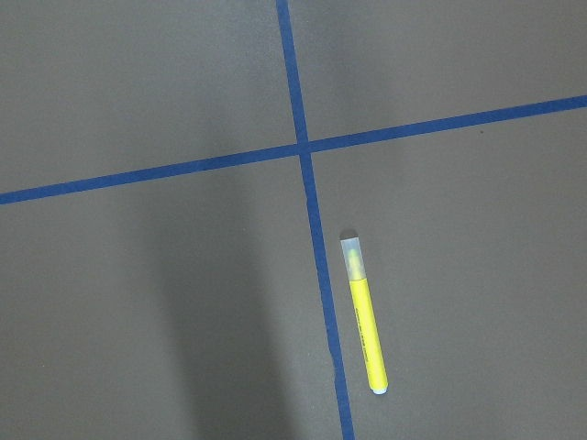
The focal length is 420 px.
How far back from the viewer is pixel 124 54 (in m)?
0.380

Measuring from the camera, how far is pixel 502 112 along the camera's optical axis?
36.2cm

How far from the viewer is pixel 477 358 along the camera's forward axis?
365 millimetres

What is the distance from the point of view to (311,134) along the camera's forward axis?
371mm

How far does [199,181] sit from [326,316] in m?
0.164

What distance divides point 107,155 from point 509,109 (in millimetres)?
355

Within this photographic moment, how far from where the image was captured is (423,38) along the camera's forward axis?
36.5 centimetres

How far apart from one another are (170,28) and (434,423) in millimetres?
419

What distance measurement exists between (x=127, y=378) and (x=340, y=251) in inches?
8.79

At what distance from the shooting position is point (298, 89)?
0.371 meters

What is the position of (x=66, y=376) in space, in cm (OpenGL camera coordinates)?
(-20.7, -14.4, -38.5)

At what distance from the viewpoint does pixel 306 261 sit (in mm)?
372

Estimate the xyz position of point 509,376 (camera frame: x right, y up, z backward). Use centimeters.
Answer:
(18.6, -13.6, -36.3)

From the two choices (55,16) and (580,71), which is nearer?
(580,71)

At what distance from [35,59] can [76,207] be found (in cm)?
14.1

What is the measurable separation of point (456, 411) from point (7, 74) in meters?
0.502

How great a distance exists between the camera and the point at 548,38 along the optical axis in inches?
14.15

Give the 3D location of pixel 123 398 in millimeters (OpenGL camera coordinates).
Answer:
(-154, -163, -382)

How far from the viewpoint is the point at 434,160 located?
366mm
